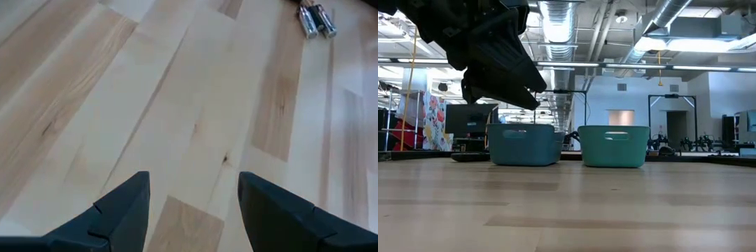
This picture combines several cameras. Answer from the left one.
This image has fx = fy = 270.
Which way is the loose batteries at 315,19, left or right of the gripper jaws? Right, I think.
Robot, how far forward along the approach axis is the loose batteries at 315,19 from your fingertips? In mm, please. I'd say 289 millimetres.
